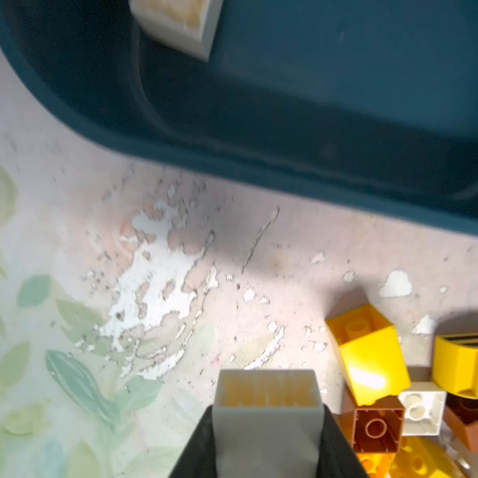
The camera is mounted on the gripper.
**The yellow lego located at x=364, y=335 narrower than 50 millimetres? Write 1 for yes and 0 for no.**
1

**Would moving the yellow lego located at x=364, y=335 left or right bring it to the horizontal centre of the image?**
left

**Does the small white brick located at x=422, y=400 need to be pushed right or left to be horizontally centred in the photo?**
left

